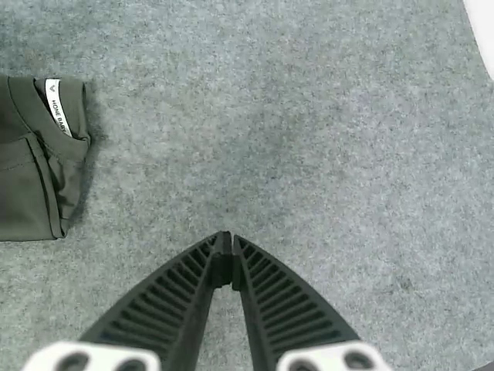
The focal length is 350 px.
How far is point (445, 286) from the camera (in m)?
0.367
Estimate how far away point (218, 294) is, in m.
0.306
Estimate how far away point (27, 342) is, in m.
0.265
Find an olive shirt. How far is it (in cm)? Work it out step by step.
Position in the image: (35, 162)
Opposite edges: (45, 79), (45, 239)
Span in the image = 239 - 79 = 160 px
Actual span ≈ 13.2 cm
Distance from the camera = focal length * actual span / span in the image = 350 * 13.2 / 160 = 28.9 cm
